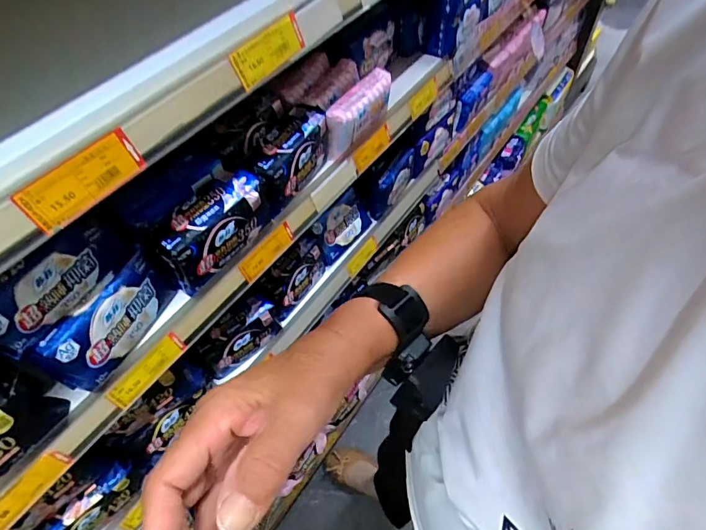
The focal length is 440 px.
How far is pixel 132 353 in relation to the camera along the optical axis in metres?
0.51

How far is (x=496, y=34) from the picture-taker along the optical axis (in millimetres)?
927

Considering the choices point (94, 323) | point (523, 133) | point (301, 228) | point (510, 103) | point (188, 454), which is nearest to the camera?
point (188, 454)

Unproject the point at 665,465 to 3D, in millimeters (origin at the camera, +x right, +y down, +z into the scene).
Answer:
(123, 79, 174)

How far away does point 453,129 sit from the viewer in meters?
1.01

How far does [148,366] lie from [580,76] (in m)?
2.03

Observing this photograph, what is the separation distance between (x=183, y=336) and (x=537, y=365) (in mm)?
443

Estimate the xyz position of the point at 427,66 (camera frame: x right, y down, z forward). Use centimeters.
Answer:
(13.3, -35.6, 79.2)

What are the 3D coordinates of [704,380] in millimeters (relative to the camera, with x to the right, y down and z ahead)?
(128, 42, 162)

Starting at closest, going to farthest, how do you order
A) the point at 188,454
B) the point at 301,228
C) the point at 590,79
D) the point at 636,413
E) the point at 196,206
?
the point at 636,413
the point at 188,454
the point at 196,206
the point at 301,228
the point at 590,79

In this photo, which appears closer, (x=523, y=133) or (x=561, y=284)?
(x=561, y=284)

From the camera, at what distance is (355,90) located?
644 millimetres

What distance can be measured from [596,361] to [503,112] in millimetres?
1227

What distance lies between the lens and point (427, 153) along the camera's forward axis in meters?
0.95

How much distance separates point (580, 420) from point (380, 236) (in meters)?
0.72

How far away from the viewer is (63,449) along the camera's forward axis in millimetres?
476

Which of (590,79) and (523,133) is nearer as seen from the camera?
(523,133)

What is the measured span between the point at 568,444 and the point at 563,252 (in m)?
0.10

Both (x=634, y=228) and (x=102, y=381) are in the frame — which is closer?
(x=634, y=228)

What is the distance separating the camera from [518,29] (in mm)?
1074

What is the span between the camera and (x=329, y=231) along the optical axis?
0.84 m

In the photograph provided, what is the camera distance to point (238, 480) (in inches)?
7.97

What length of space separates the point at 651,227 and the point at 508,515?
0.709ft
